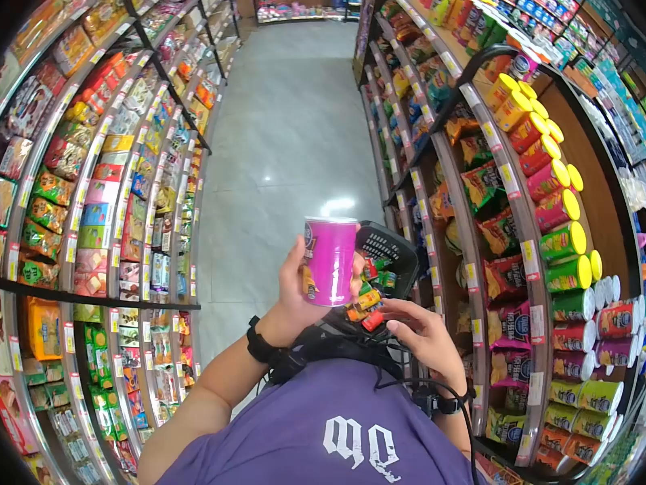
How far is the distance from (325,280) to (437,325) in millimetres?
189

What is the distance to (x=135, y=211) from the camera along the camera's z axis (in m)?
0.942

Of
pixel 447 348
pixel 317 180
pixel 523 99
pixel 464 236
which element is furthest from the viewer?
pixel 317 180

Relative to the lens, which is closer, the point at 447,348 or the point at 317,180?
the point at 447,348

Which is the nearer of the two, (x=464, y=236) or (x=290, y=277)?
(x=290, y=277)

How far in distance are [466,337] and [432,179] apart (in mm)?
745

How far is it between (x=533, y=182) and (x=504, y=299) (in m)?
0.374

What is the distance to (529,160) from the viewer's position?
0.446 meters

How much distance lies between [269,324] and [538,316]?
59.5cm

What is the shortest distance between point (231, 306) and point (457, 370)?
4.514 ft

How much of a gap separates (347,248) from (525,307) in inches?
23.47

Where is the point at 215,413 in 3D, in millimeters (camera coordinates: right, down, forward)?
(-154, 239, 264)

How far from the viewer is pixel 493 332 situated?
1.960 ft

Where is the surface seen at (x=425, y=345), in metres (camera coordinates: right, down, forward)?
(0.152, 0.154, 0.325)

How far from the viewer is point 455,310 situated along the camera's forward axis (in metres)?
0.935

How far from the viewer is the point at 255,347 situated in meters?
0.359

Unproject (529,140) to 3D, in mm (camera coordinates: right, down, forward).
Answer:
(526, -263, 429)

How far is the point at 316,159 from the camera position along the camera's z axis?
1.861 m

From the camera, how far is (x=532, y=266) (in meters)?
0.435

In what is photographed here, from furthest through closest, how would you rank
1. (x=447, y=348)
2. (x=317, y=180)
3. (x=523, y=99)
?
(x=317, y=180)
(x=523, y=99)
(x=447, y=348)

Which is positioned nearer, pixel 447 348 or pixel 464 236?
pixel 447 348

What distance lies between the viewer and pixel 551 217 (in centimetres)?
39.0

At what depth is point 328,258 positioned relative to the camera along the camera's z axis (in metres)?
0.302
